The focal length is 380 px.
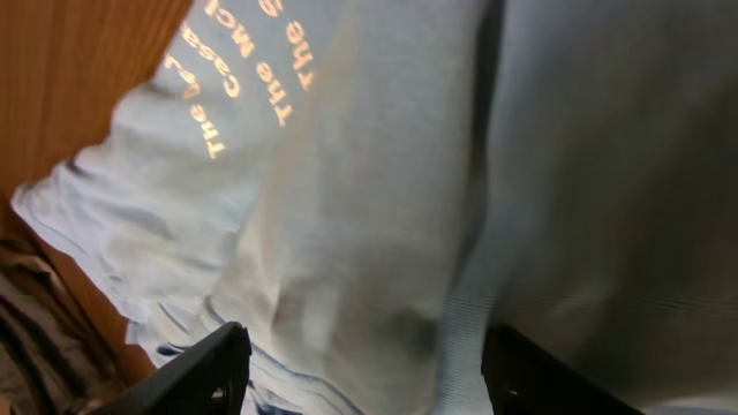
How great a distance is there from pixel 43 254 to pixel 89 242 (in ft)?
0.720

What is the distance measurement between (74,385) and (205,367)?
1.403ft

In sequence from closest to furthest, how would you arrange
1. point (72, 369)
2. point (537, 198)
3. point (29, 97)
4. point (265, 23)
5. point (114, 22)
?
point (537, 198) → point (265, 23) → point (114, 22) → point (29, 97) → point (72, 369)

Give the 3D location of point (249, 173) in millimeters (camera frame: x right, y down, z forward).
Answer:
(-45, -13, 146)

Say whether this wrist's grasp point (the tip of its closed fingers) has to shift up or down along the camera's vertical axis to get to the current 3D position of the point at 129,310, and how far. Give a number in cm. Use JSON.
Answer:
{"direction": "down", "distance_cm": 4.1}

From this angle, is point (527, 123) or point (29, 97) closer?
point (527, 123)

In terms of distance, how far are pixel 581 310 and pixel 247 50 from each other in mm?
126

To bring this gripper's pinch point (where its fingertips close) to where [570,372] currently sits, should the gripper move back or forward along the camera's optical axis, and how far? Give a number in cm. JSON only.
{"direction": "back", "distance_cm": 2.9}

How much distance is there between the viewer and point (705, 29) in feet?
0.229

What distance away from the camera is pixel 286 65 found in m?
0.122

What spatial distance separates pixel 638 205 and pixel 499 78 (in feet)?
0.126

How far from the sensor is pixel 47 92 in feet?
0.801

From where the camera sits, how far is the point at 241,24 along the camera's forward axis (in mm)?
125

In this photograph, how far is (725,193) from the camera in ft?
0.228

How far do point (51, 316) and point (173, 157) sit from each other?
352 mm

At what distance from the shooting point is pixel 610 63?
73 mm

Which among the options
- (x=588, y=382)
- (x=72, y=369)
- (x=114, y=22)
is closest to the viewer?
(x=588, y=382)

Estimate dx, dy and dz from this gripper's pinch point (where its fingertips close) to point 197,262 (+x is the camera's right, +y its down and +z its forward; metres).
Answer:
(-0.082, -0.007, 0.087)

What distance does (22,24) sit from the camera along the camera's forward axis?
0.226 metres

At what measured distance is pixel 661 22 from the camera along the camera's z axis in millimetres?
71

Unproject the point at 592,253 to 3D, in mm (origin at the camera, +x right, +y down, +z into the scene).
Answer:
(49, 10, 81)

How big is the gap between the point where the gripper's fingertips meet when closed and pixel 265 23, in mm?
102

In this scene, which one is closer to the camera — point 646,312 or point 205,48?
point 646,312

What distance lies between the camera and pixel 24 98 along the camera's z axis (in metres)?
0.269

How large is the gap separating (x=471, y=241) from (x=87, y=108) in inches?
9.64

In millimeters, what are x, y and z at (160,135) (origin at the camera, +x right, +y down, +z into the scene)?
(-90, -31, 163)

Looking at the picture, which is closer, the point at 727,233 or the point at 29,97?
the point at 727,233
